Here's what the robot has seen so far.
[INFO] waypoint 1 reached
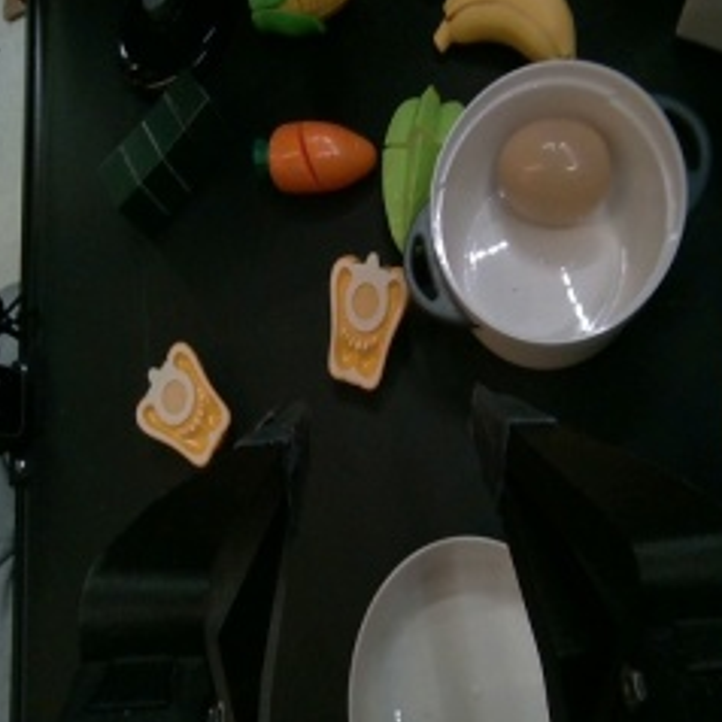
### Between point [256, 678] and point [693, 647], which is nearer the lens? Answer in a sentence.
Point [693, 647] is in front.

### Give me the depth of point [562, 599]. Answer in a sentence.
I'd estimate 106 mm.

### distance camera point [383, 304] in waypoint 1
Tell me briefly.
Somewhere near 299 mm.

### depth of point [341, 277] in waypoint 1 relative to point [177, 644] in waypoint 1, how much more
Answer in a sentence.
The gap is 240 mm.

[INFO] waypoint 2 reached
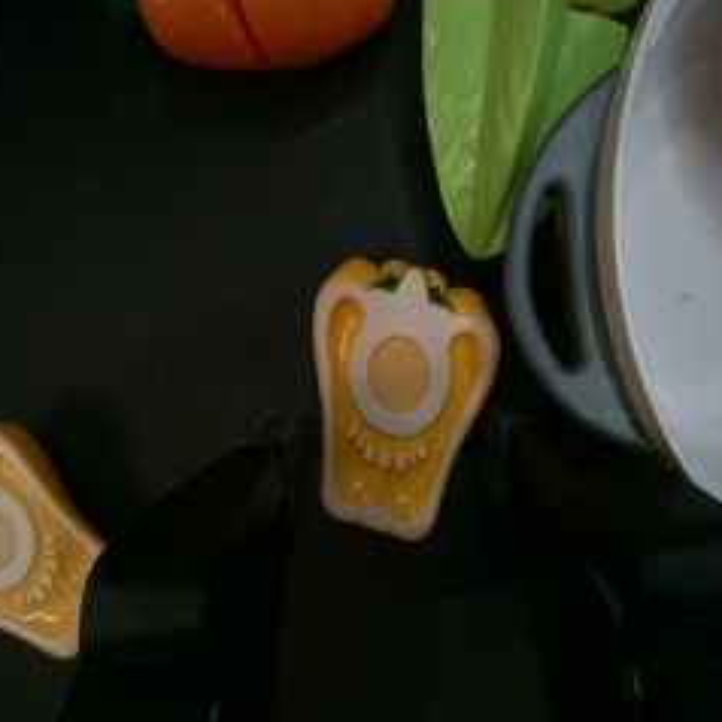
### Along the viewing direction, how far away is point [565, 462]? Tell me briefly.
Close to 94 mm.

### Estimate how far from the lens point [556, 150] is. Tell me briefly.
Looks like 84 mm.

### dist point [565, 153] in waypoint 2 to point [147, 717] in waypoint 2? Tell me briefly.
About 94 mm.

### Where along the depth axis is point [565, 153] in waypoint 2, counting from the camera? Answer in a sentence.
I'd say 84 mm.

